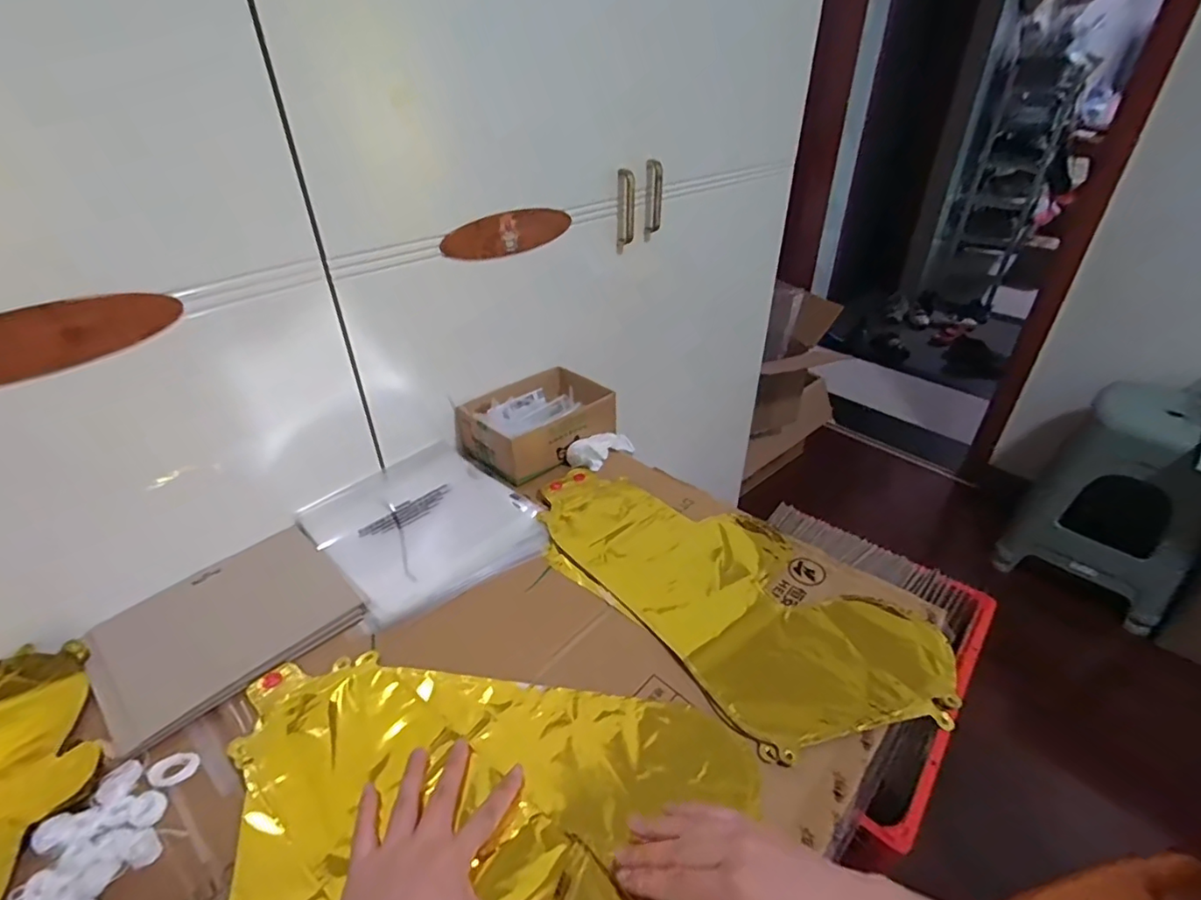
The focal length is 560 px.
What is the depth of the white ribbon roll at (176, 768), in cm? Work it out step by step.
Edge pixels: (147, 781), (200, 759)
Physical size ≈ 4.3 cm
Apparent size = sqrt((200 - 147)^2 + (781 - 759)^2) = 57 px
Distance from the camera = focal length * physical size / apparent size = 560 * 4.3 / 57 = 42.2 cm
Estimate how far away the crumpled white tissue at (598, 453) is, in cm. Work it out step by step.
Edge pixels: (565, 462), (632, 443)
Physical size ≈ 9.4 cm
Apparent size = sqrt((632 - 565)^2 + (462 - 443)^2) = 70 px
Distance from the camera = focal length * physical size / apparent size = 560 * 9.4 / 70 = 75.2 cm
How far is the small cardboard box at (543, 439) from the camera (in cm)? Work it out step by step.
Edge pixels: (464, 456), (614, 391)
Physical size ≈ 22.4 cm
Apparent size = sqrt((614 - 464)^2 + (456 - 391)^2) = 163 px
Distance from the camera = focal length * physical size / apparent size = 560 * 22.4 / 163 = 77.0 cm
